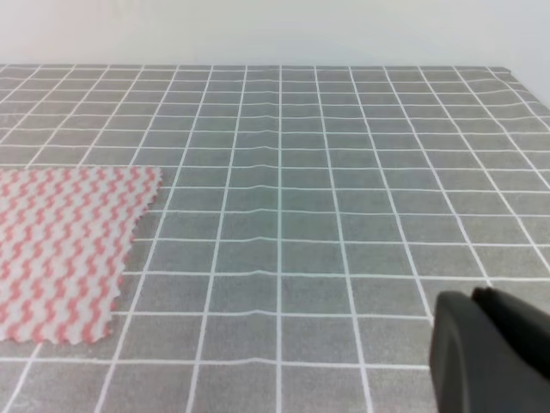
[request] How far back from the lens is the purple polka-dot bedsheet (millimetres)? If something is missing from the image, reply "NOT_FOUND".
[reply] NOT_FOUND
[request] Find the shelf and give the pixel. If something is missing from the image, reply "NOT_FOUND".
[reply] NOT_FOUND
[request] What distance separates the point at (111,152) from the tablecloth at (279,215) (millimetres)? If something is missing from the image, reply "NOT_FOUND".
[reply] The real-world distance between the point at (111,152) and the tablecloth at (279,215) is approximately 160mm.
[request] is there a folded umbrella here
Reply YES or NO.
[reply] NO.
